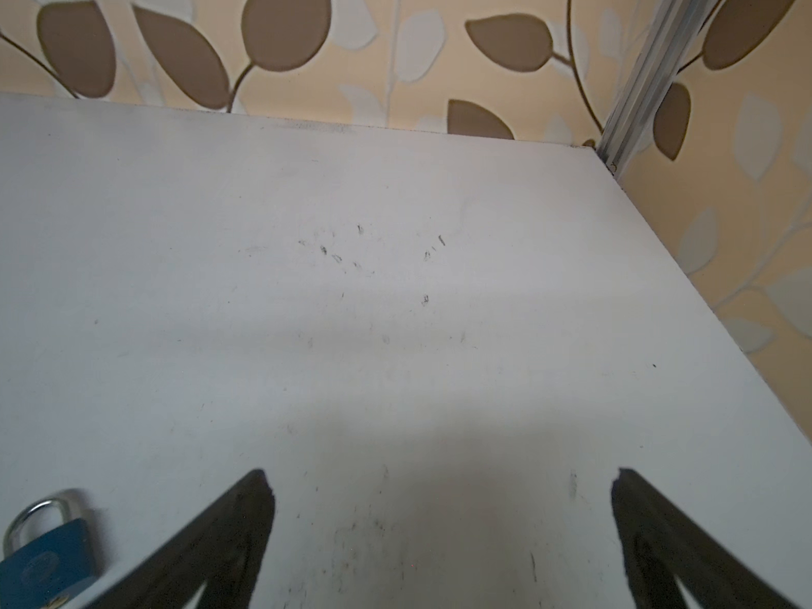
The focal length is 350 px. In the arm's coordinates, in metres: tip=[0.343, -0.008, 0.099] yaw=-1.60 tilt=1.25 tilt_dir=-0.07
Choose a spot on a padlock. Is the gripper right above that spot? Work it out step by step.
Padlock: at (45, 571)
Going straight down, the gripper lands at: (412, 556)
Offset right in the picture ≈ -0.141 m
Offset up in the picture ≈ -0.007 m
Picture right, in the arm's axes = (cos(yaw), sin(yaw)) = (cos(-1.60), sin(-1.60)) = (-0.029, -1.000)
Picture up, in the arm's axes = (-sin(yaw), cos(yaw)) = (1.000, -0.029)
Move = offset right * picture right + offset up * picture up = -0.141 * (-0.029, -1.000) + (-0.007) * (1.000, -0.029) = (-0.003, 0.141) m
Goal = tip + move = (0.343, -0.008) + (-0.003, 0.141) = (0.340, 0.133) m
Length of the move = sqrt((-0.003)^2 + 0.141^2) = 0.141 m
Lined up (within 0.02 m)? 0.141 >= 0.02, so no
